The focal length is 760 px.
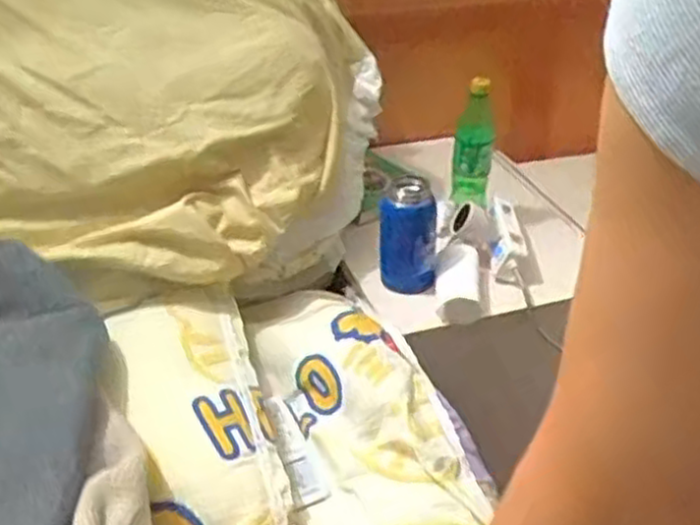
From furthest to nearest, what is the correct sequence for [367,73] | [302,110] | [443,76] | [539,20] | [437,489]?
[539,20] → [443,76] → [367,73] → [302,110] → [437,489]

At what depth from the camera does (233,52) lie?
0.905 meters

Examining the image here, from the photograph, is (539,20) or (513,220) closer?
(513,220)

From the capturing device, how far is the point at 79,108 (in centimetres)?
89.6

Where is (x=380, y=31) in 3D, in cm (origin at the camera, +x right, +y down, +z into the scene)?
(4.8, -35.4, 117.3)

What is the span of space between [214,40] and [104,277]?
0.309 metres

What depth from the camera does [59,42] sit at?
0.878 meters

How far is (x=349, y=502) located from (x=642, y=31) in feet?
2.425

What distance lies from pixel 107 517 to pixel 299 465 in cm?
27.7

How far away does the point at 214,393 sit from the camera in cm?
86.3

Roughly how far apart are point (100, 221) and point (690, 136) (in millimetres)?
848

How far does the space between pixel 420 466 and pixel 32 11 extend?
689 millimetres

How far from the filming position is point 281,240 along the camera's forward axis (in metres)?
0.991

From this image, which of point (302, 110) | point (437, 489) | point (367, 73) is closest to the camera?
point (437, 489)

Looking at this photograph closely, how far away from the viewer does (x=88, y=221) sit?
945mm

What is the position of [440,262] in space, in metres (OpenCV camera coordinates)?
(0.129, -0.001, 1.080)

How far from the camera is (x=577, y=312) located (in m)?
0.299

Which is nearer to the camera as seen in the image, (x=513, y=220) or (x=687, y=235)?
(x=687, y=235)

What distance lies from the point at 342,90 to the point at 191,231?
0.305 meters

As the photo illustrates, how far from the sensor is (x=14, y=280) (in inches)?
31.88

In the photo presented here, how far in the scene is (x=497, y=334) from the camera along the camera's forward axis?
101.3cm

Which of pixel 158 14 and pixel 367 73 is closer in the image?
pixel 158 14

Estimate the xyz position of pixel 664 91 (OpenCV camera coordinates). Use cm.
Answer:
(8.7, -4.7, 20.9)
